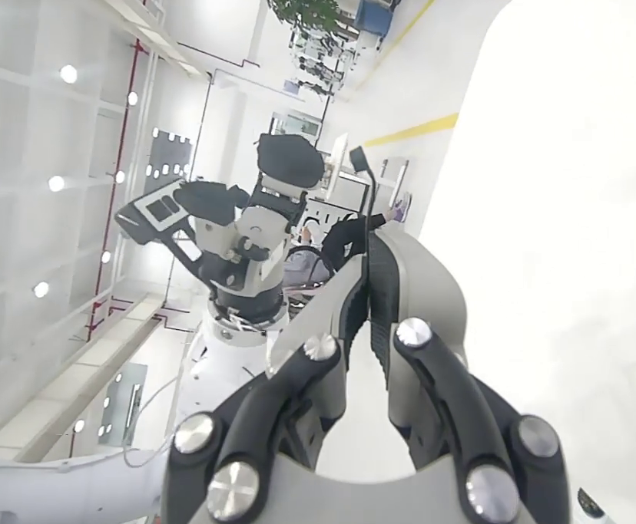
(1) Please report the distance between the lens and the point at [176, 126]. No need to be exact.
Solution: That's 717 cm.
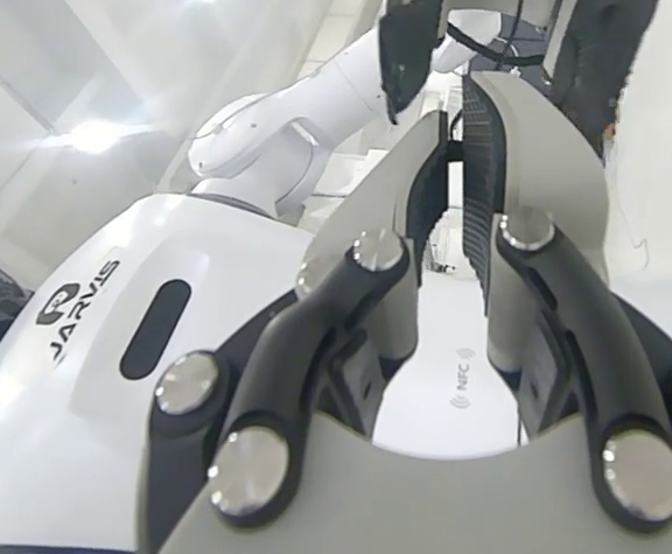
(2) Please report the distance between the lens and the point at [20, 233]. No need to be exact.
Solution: That's 494 cm.
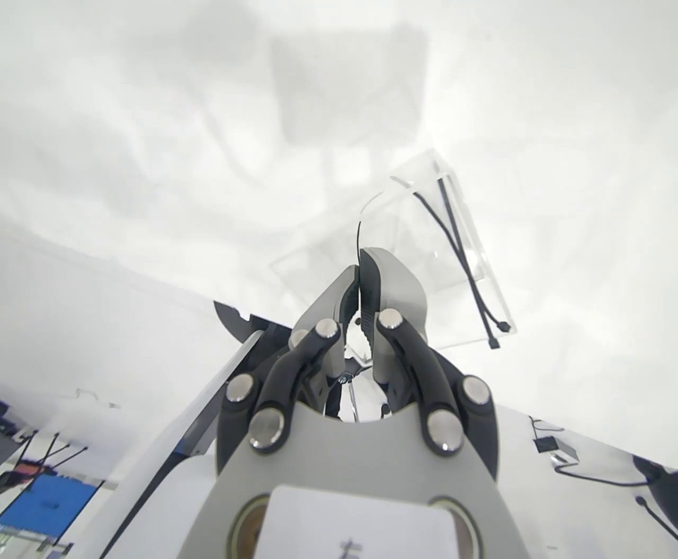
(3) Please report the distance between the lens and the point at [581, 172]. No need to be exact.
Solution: That's 11 cm.
